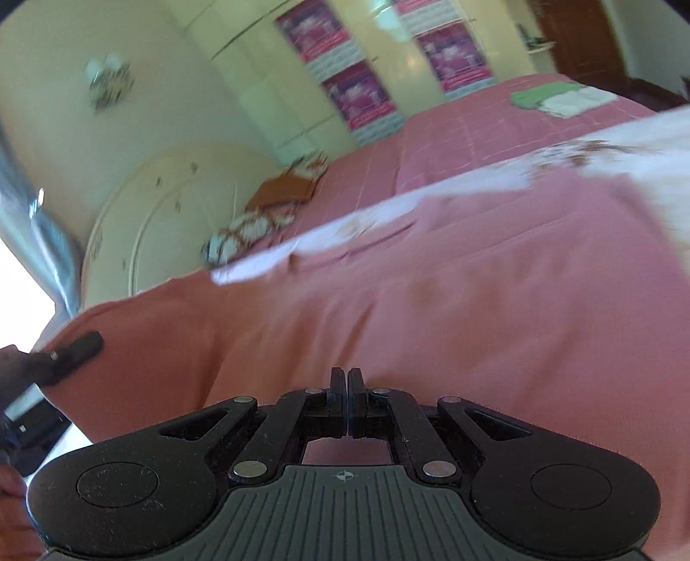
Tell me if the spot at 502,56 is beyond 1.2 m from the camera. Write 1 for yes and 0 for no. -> 1
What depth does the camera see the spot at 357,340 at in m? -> About 0.20 m.
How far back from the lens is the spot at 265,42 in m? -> About 1.67 m.
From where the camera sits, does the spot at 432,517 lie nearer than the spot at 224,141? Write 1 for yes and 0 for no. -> 1
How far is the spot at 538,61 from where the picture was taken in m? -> About 1.58 m.
